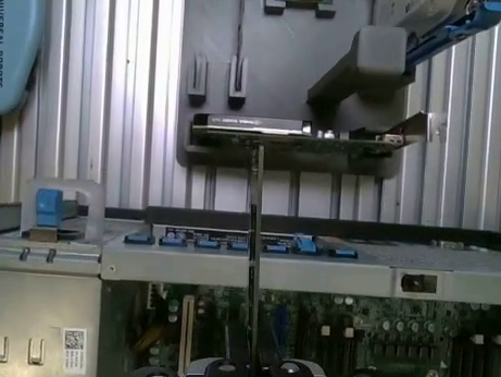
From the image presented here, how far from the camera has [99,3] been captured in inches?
15.32

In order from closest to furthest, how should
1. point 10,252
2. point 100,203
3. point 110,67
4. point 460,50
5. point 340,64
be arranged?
1. point 10,252
2. point 100,203
3. point 340,64
4. point 110,67
5. point 460,50

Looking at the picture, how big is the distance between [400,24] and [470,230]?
19.3 cm

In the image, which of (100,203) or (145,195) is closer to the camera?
(100,203)

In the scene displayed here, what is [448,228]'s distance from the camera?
400mm

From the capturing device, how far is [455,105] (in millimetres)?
422

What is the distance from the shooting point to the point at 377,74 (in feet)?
0.876

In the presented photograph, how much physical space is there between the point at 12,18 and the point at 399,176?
14.44 inches

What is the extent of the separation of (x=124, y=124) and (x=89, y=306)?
0.682 ft

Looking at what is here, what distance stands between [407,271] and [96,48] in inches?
12.71

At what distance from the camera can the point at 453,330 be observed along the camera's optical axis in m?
0.390

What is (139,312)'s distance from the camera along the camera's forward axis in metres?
0.350

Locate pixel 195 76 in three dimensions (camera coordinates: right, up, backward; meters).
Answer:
(-0.049, 0.097, -0.372)

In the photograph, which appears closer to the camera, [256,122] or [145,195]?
[256,122]

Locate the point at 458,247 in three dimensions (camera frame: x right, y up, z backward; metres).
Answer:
(0.178, -0.051, -0.379)

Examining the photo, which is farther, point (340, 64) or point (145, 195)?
point (145, 195)

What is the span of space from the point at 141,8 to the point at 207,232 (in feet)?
0.708

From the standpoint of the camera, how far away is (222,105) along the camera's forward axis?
38.9 cm

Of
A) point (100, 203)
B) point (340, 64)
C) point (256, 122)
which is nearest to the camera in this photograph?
point (100, 203)

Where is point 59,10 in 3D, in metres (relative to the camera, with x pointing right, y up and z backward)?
(-0.176, 0.164, -0.384)

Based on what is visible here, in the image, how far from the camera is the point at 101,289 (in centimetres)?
22.5

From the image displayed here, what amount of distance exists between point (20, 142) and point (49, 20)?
0.115m

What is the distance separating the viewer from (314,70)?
399 mm
